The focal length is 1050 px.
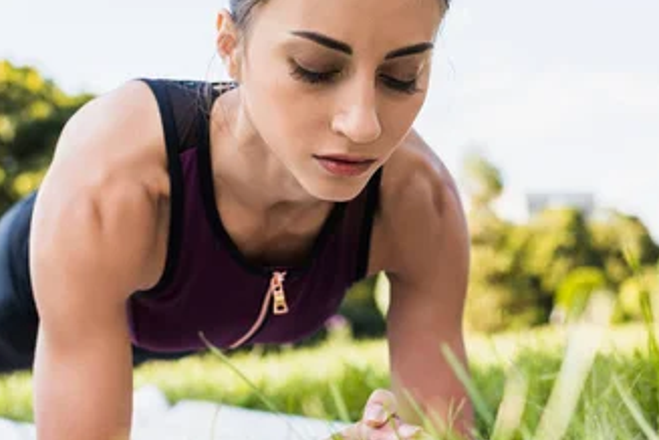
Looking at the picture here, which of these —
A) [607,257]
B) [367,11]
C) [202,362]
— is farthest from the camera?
[607,257]

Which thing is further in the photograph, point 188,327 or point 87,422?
point 188,327

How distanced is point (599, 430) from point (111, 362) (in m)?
1.23

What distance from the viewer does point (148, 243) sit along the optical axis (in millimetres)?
2558

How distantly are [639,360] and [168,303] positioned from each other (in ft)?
4.09

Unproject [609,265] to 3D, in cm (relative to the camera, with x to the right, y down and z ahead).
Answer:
(539, 87, 2035)

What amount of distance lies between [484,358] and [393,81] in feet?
10.6

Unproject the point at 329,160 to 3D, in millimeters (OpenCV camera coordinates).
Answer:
(0, -122, 2142)

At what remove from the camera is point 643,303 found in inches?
67.8

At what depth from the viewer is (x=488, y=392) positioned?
3580 mm

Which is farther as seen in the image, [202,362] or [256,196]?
[202,362]

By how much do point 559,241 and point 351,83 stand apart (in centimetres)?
1724

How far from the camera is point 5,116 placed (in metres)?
27.1

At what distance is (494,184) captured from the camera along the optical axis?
18963 millimetres

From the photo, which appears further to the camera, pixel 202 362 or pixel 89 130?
pixel 202 362

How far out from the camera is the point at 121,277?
2.45m

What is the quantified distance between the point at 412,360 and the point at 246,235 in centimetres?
56

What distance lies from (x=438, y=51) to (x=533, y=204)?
46787 millimetres

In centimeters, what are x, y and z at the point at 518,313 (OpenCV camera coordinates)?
(311, 154, 1733)

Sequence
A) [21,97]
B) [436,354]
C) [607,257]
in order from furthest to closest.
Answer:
[21,97] > [607,257] > [436,354]

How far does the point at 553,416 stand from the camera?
1218 mm

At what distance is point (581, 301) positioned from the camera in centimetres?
110

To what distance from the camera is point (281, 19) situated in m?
2.10
